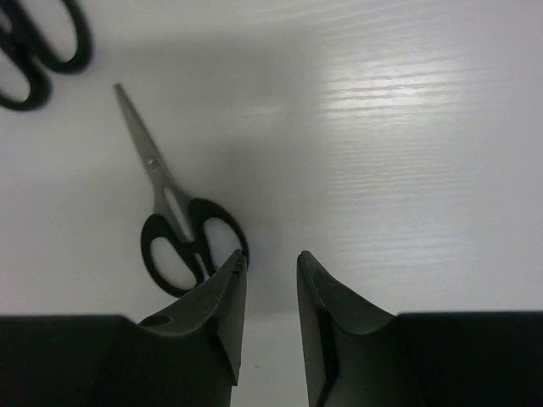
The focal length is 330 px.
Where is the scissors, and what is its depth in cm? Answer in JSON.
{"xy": [197, 209], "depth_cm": 17.4}
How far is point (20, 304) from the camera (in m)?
0.203
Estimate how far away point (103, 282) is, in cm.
19.5
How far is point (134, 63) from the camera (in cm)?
15.5
